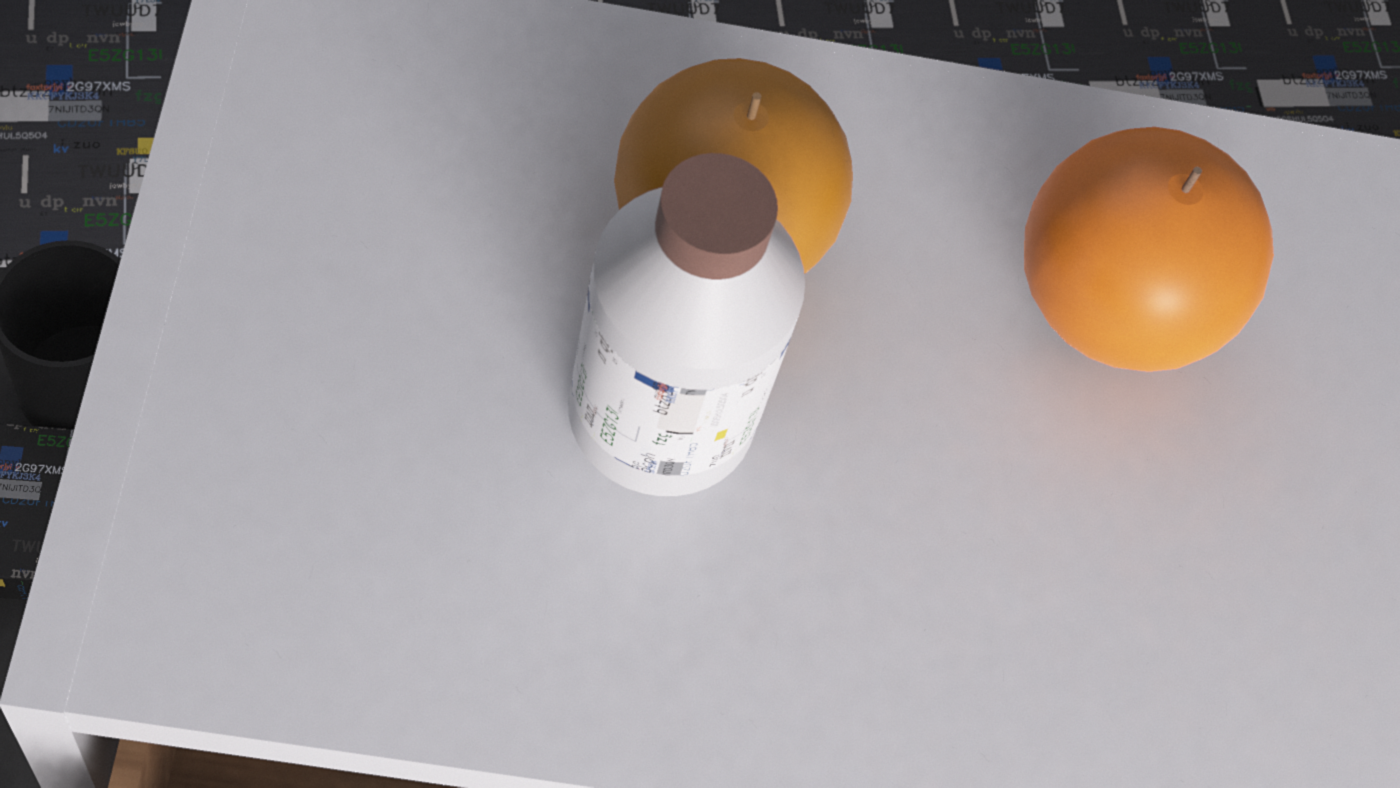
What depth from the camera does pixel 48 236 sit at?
6.337ft

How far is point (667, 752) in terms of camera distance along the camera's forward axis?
582mm

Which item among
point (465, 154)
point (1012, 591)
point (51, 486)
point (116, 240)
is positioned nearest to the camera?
point (1012, 591)

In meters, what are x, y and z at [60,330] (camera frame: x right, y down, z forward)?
(-0.345, -0.034, 1.121)

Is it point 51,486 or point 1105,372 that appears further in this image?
point 51,486

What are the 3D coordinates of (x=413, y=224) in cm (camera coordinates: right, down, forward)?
(-8.9, -5.3, 64.7)

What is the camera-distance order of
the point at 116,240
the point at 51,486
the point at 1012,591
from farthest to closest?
the point at 116,240 → the point at 51,486 → the point at 1012,591

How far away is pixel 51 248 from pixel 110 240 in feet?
3.016

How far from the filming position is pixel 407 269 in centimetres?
64.0

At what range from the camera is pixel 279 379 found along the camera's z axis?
617 millimetres

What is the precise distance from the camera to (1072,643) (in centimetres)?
61.4

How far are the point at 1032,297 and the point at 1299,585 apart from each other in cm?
12.2

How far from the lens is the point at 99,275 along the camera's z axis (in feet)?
3.525

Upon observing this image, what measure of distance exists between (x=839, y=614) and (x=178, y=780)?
214 mm

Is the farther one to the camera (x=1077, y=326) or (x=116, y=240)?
(x=116, y=240)

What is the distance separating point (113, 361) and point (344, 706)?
5.00 inches

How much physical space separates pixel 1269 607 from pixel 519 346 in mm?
241

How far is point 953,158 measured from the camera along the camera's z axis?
0.687 meters

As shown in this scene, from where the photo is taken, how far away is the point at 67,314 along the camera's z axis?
111.0 centimetres

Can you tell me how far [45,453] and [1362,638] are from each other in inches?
27.15

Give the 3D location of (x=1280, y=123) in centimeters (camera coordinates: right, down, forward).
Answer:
(19.9, -9.3, 71.3)

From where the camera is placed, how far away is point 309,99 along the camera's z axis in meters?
0.663
